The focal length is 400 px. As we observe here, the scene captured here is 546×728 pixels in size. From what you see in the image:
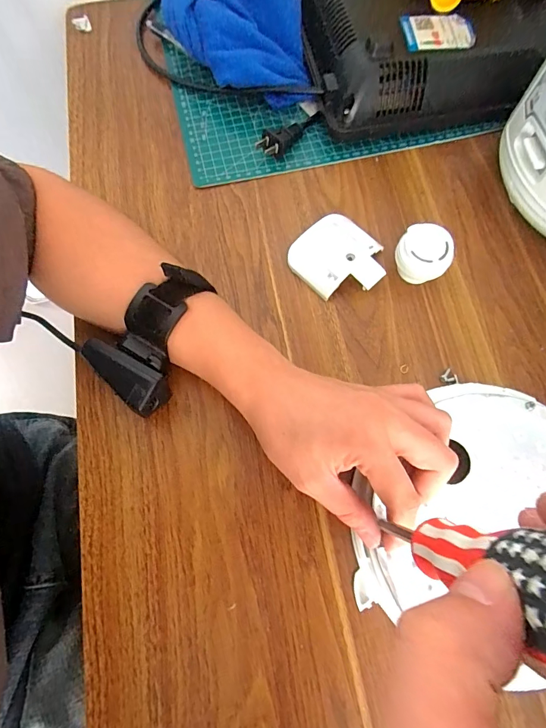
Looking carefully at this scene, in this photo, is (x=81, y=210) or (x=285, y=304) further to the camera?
(x=285, y=304)

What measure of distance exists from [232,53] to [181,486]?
15.94 inches

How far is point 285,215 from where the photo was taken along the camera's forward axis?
37.3 cm

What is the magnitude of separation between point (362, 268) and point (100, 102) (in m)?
0.328

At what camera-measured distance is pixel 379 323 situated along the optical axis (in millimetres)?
339

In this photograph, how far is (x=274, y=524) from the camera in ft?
0.947

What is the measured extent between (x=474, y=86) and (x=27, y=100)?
0.866 m

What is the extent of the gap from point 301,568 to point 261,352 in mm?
155

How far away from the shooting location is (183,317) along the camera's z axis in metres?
0.275

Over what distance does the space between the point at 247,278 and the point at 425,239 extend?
0.153 metres

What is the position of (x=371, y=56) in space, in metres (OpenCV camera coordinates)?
(0.089, -0.277, 0.357)

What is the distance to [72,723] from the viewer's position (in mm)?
304

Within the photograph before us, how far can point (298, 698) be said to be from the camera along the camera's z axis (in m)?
0.256

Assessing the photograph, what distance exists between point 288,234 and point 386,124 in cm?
15.5

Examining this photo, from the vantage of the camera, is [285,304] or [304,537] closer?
[304,537]

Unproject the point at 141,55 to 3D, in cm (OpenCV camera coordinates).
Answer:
(-14.1, -33.1, 42.4)

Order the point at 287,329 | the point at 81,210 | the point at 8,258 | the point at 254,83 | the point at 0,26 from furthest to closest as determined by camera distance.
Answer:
the point at 0,26, the point at 254,83, the point at 287,329, the point at 81,210, the point at 8,258

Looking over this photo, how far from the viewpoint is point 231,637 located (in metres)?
0.265

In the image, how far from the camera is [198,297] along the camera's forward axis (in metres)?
0.285

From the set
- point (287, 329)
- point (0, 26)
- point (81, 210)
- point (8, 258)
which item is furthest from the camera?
point (0, 26)

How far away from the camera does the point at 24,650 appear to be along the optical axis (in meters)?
0.320

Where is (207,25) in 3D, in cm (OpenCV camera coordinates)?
(-6.3, -33.0, 38.5)

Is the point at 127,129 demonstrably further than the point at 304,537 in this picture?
Yes
